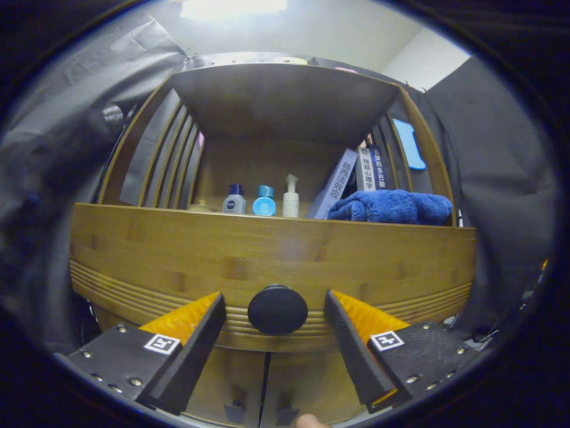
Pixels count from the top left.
What's the distance from my viewpoint to the surface at column 137, row 276? In millimetres, please. No need to be exact. Write numbers in words. -> one hundred thirty-nine millimetres
From where this photo was taken, how far away is the surface at column 317, row 81? In millimetres, please. No need to be exact. Write numbers in words. -> three hundred forty-five millimetres
Of the two, the surface at column 211, row 145 and the surface at column 382, row 129, which one is farther back? -> the surface at column 211, row 145
Give the range difference of the surface at column 202, row 98 relative to the surface at column 372, row 343. In millimetres, please. No need to be exact. Write numbers in words. -> three hundred thirty-two millimetres
Tell me how far into the scene the surface at column 307, row 78 sits, measured from the camera. In millimetres, please. No need to be exact. Write numbers in words. -> three hundred thirty-eight millimetres
What distance separates the surface at column 317, row 81 from the surface at column 211, row 145? In millimetres, please. No need to be exact. Write numbers in words. -> four hundred thirty-three millimetres
